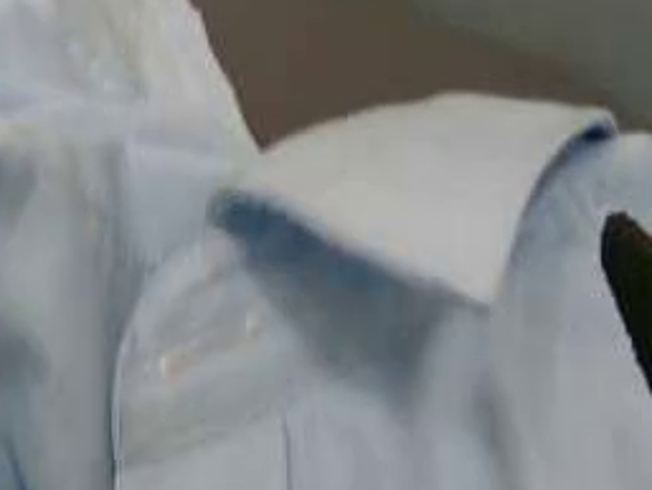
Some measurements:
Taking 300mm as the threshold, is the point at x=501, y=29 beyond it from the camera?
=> Yes
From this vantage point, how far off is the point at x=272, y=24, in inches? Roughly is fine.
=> 16in
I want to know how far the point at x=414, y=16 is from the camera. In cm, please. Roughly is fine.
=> 49cm
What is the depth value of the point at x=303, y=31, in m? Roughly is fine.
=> 0.41m
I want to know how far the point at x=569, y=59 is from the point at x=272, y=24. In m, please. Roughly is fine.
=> 0.22m
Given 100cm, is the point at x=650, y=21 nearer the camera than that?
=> Yes
